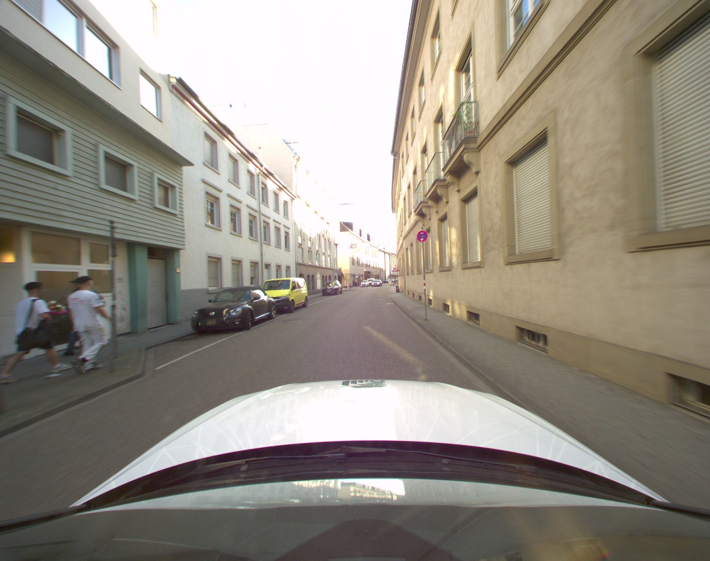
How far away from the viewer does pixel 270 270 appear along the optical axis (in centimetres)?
2037

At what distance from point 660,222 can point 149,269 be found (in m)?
12.9

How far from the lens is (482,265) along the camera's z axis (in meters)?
7.23

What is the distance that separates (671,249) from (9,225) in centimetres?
1117

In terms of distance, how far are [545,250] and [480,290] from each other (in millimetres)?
2965

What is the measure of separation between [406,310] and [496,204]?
23.5 feet

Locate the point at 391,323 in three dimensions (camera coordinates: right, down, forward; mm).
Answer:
(1143, 1564, 9512)

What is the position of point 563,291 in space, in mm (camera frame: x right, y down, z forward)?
(3308, 208, 4326)

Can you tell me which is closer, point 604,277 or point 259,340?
point 604,277

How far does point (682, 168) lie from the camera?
9.20ft

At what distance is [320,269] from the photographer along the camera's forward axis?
36.1 m

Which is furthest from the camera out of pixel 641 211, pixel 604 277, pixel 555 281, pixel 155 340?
pixel 155 340

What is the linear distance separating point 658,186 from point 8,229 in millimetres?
11613

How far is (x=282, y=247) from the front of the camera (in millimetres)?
22941

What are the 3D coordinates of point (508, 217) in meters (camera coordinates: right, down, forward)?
(3.29, -1.34, 5.88)

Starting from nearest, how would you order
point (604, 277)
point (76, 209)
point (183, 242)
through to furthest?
point (604, 277), point (76, 209), point (183, 242)

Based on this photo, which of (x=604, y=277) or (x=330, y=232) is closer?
(x=604, y=277)

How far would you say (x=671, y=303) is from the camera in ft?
9.20

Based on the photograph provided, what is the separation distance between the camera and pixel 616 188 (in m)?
3.37

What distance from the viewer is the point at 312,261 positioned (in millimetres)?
32337

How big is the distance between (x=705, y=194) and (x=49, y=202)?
36.5 ft

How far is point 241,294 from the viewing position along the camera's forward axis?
11.7 meters

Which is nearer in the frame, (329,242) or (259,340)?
(259,340)
